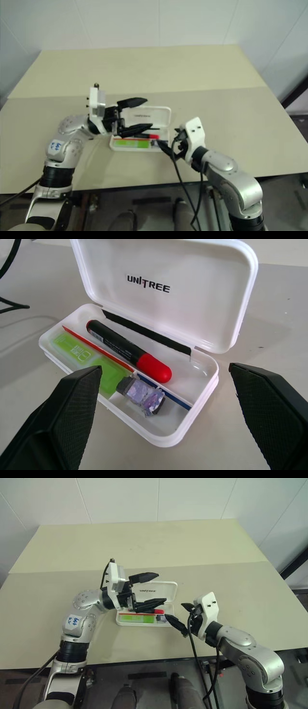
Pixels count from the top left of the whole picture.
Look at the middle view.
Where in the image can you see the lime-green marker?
[79, 353]

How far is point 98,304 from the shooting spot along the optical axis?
27.4 cm

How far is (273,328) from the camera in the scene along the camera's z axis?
193 mm

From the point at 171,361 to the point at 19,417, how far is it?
0.162 meters

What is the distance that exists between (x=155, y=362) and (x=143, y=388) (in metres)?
0.032

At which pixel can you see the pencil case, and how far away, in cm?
(202,379), 17.6 cm

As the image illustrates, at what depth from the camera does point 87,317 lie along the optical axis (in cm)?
25.8

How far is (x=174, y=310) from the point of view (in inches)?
7.13

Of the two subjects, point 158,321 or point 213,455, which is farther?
point 158,321

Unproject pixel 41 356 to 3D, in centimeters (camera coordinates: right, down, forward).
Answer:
(-13.7, 0.2, 23.3)

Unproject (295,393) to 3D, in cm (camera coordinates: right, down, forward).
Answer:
(5.1, 1.4, 6.6)

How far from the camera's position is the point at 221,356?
18.7cm

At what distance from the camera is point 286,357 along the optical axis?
0.555ft

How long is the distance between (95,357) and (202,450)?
13.5 cm

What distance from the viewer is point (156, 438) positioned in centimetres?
13.8

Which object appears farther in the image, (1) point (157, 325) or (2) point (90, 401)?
(1) point (157, 325)

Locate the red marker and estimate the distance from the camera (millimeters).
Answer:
(126, 350), 196 millimeters

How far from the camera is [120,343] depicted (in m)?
0.203

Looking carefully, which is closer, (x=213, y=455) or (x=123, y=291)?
(x=213, y=455)

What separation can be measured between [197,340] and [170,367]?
39mm
